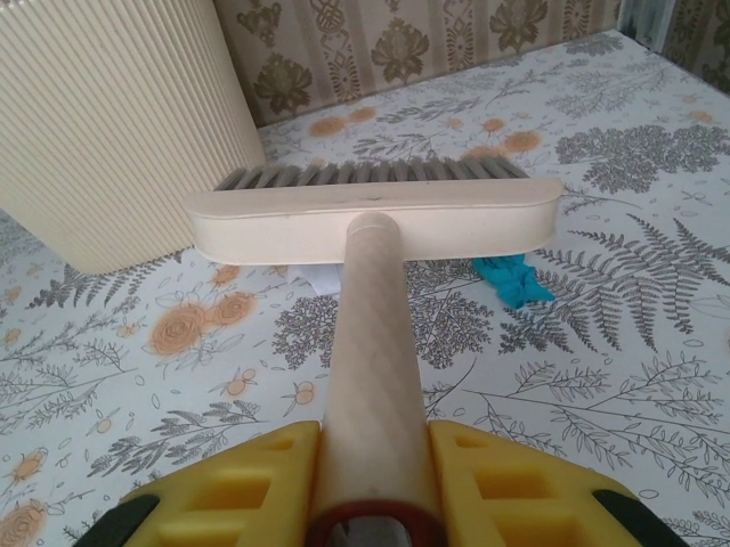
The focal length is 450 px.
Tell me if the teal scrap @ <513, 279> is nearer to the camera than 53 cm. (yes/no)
Yes
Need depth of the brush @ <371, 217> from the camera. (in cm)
16.6
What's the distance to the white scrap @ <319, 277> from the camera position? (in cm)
31.3
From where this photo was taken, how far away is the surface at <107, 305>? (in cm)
36.1
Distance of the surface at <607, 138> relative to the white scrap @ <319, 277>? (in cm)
26.9
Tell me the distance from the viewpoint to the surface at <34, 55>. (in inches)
9.8
